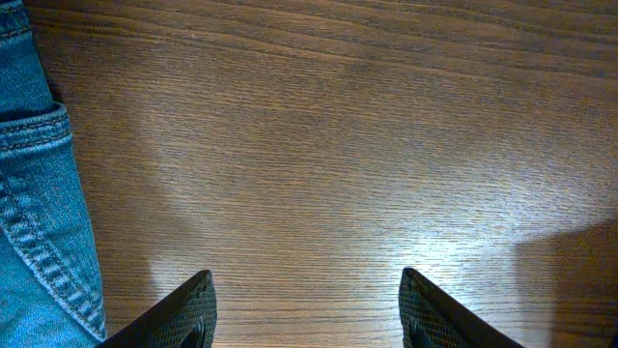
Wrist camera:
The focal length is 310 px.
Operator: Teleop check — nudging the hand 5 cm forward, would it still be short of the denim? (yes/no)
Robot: no
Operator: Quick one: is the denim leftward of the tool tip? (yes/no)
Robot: yes
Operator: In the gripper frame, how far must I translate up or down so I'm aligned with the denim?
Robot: down 5.1 cm
